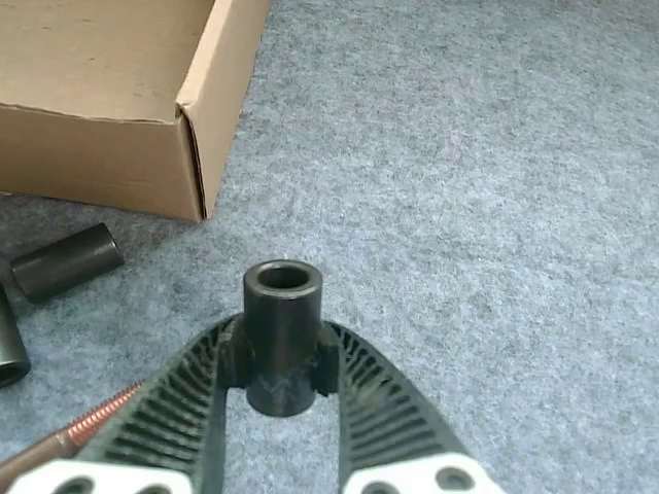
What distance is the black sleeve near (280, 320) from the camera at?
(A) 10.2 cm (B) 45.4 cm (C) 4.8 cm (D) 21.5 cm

(A)

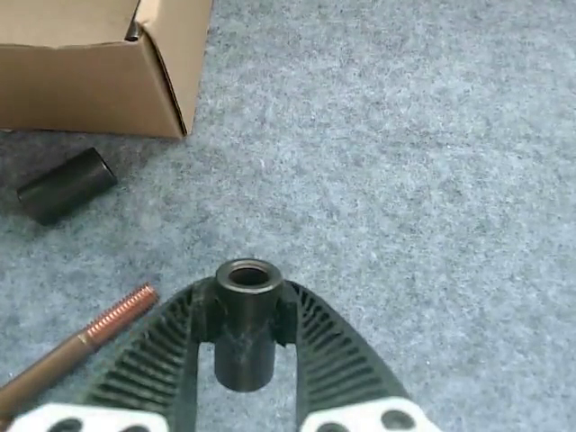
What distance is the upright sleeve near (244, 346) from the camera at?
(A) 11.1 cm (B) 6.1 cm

(A)

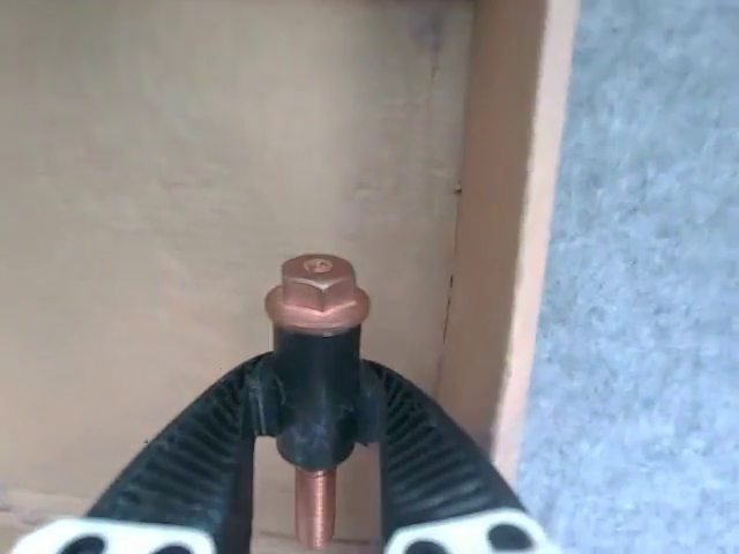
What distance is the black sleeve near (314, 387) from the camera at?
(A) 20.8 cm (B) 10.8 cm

(B)

